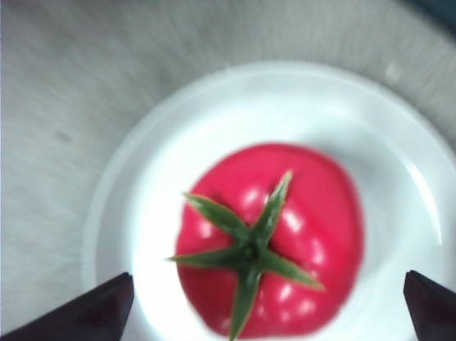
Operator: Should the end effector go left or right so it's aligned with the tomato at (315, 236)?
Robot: right
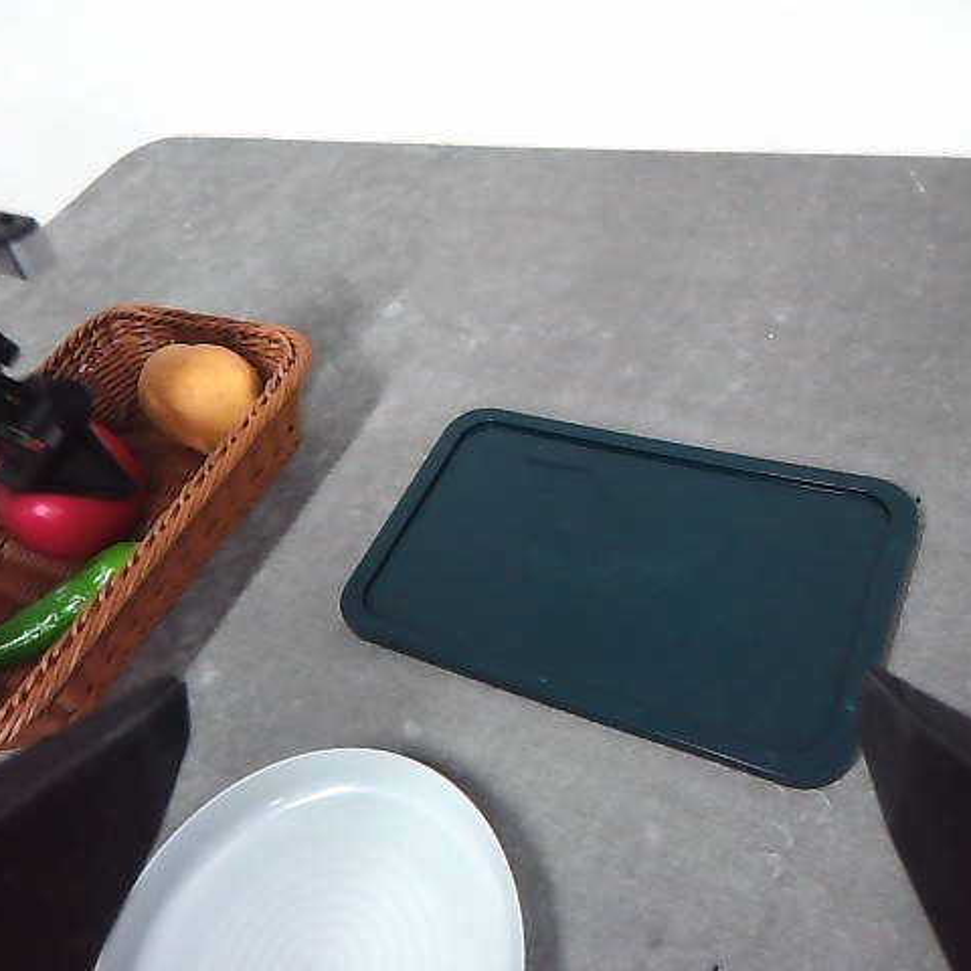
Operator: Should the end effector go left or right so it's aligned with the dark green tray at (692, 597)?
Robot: right
